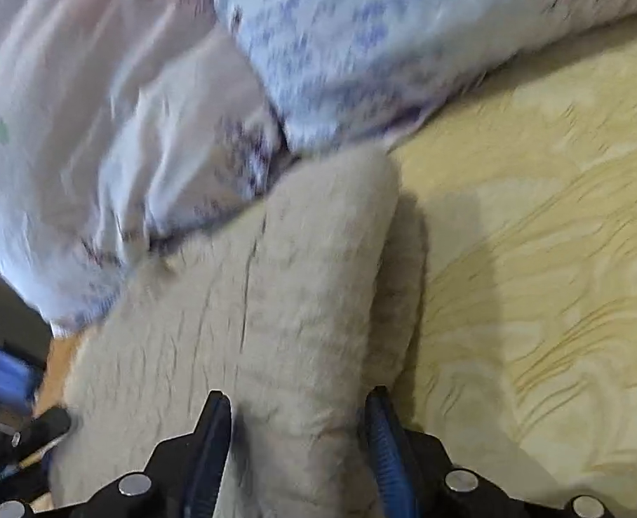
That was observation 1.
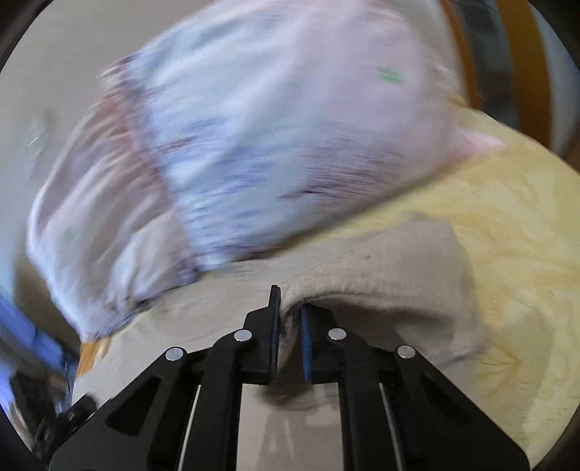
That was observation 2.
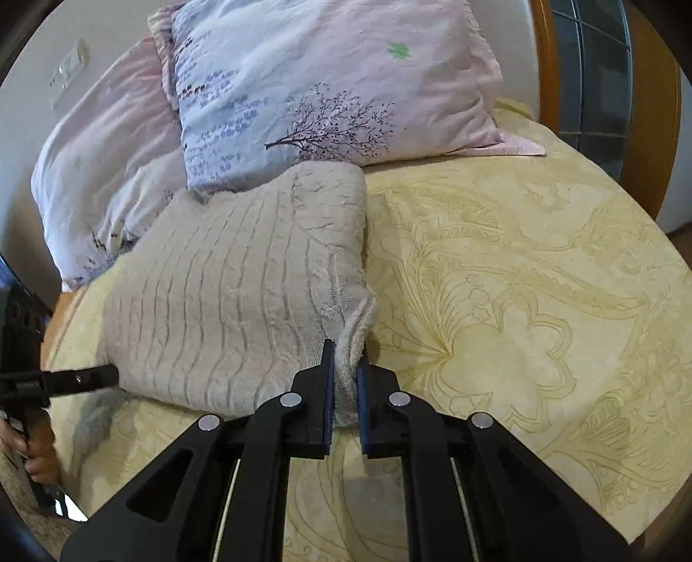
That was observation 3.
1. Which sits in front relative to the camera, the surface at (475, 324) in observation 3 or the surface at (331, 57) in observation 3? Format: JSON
{"result": "surface at (475, 324) in observation 3"}
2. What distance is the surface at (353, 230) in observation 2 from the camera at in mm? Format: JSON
{"result_mm": 235}
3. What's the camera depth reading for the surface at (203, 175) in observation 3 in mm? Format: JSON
{"result_mm": 282}
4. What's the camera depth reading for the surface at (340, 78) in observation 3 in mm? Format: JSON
{"result_mm": 211}
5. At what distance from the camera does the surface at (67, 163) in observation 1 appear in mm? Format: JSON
{"result_mm": 317}
